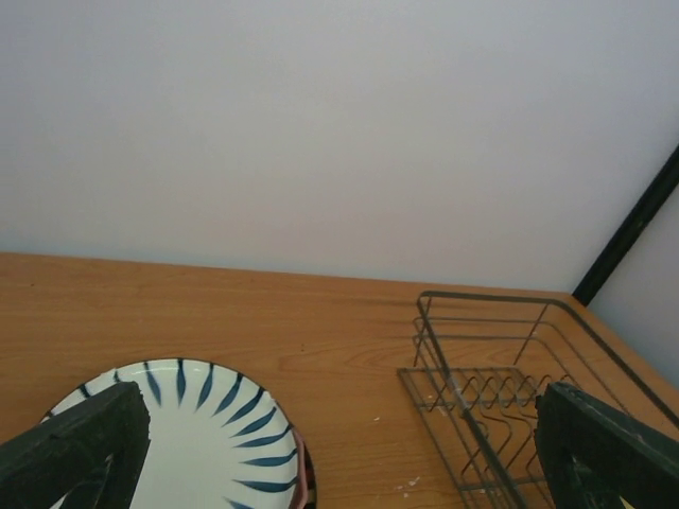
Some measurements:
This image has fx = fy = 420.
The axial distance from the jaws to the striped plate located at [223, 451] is 17 centimeters.
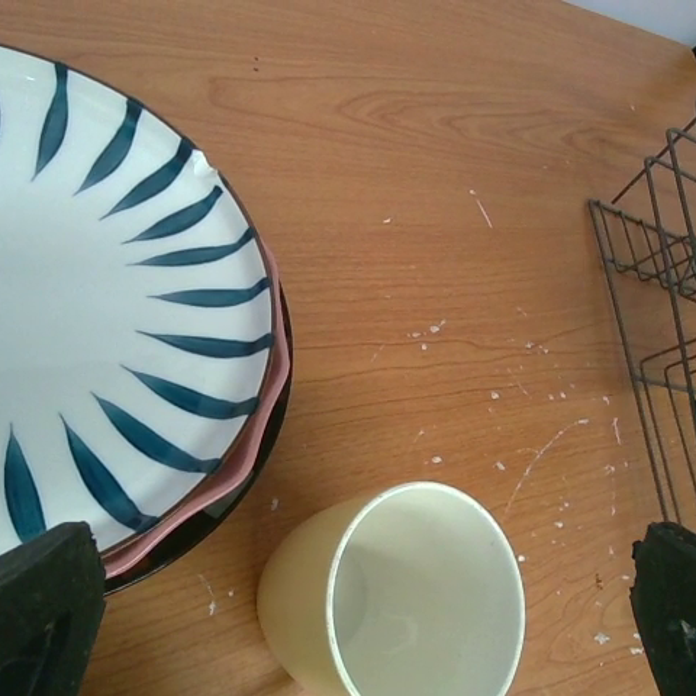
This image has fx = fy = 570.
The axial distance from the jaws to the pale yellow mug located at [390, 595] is 12 centimeters.
